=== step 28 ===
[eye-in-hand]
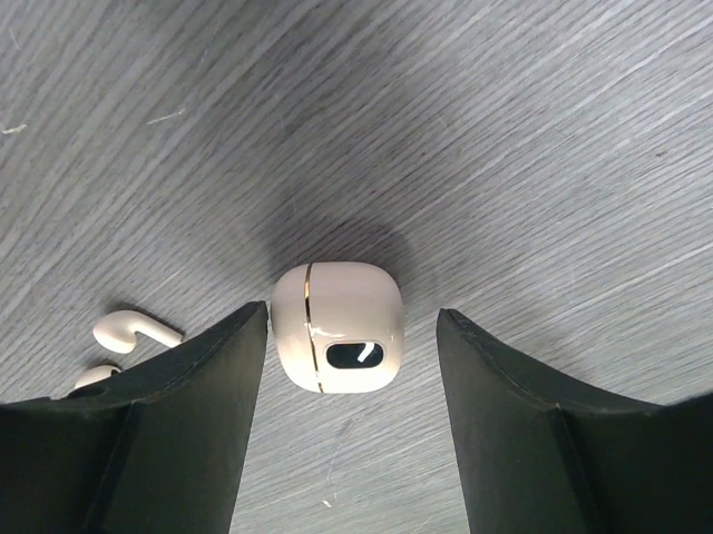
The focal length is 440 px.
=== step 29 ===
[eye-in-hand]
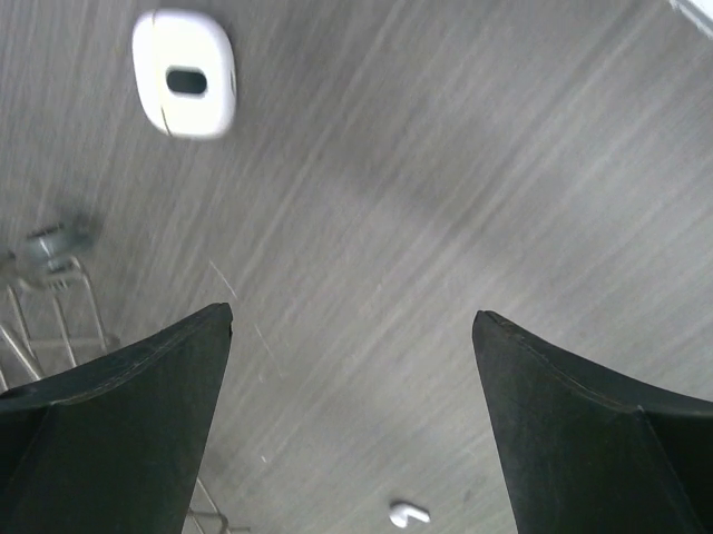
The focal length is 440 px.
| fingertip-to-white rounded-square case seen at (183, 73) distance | 13.3 centimeters |
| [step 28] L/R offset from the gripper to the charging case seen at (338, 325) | left by 0.3 centimeters |
